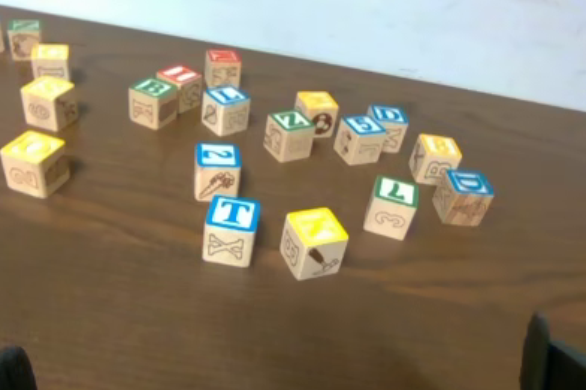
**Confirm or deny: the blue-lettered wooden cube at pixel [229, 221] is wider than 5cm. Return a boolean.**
False

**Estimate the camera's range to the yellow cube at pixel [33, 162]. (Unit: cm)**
30.4cm

